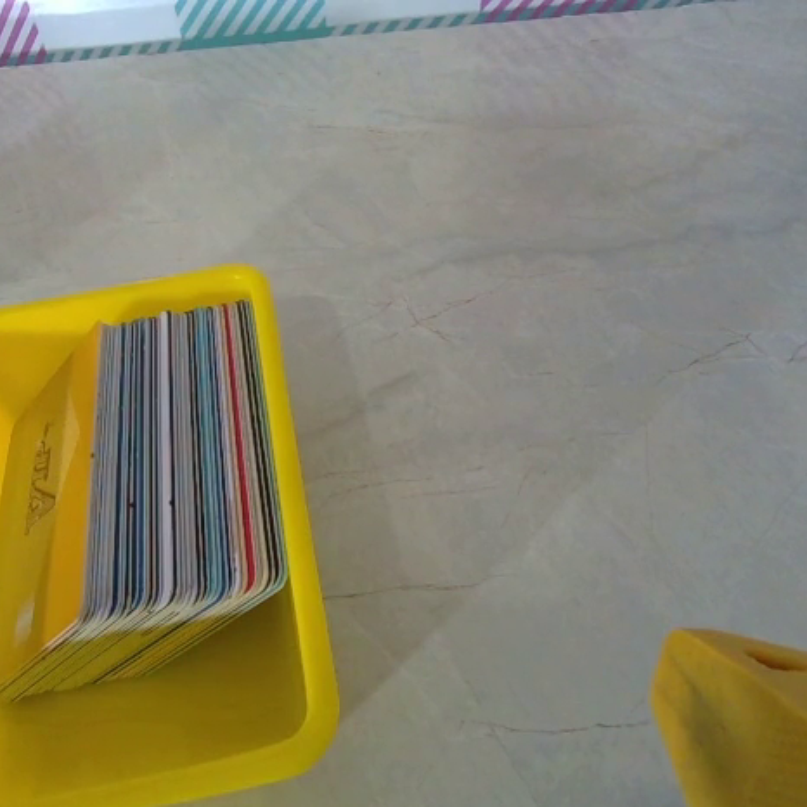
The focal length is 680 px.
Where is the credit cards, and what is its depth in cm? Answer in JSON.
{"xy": [165, 485], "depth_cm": 14.6}
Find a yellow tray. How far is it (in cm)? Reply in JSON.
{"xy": [312, 606], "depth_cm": 12.5}
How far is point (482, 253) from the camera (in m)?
0.242
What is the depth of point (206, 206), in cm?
27.9
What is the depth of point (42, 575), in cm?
14.7
